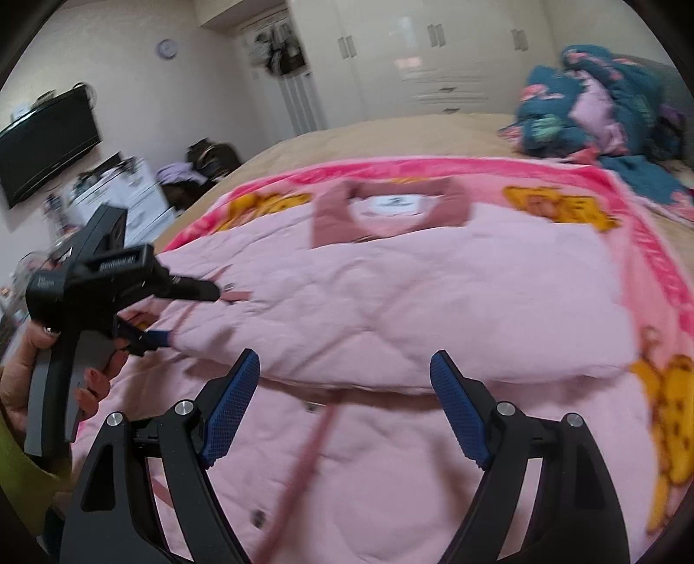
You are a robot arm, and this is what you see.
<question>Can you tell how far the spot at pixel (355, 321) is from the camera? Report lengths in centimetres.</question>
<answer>19 cm.</answer>
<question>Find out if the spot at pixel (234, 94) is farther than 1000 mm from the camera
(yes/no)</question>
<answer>Yes.</answer>
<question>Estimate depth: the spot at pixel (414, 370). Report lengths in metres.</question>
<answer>0.16 m.</answer>
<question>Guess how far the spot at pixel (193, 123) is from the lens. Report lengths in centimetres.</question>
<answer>182 cm.</answer>
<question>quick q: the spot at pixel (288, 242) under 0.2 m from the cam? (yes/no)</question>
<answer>No.</answer>
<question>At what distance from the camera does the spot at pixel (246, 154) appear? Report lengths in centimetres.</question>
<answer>264 cm.</answer>
